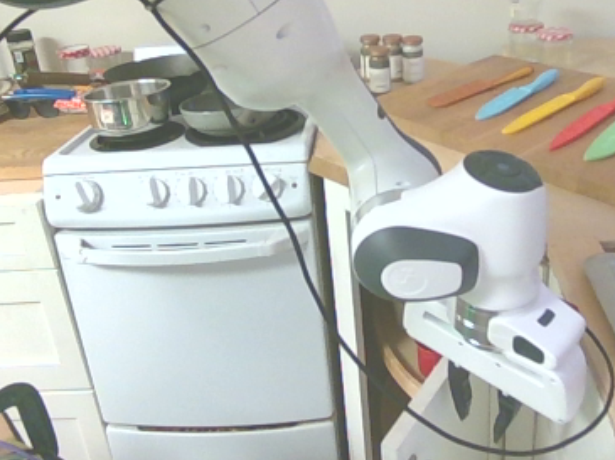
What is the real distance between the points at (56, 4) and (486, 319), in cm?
44.7
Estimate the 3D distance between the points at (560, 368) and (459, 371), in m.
0.142
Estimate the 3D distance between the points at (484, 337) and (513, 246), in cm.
11.1
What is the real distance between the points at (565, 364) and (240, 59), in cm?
40.7
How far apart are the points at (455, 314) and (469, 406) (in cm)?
18.8
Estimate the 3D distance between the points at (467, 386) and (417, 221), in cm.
27.5
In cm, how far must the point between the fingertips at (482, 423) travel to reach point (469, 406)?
2.3
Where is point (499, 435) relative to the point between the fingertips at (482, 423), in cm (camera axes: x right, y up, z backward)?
1.1, 0.0, 3.1
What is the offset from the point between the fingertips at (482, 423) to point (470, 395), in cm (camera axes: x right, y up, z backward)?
-1.3, 3.1, -0.4
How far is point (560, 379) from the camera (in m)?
0.598
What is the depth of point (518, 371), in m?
0.642
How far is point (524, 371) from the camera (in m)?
0.639
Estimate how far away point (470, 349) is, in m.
0.678
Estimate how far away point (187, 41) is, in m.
0.477
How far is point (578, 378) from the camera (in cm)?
61.2
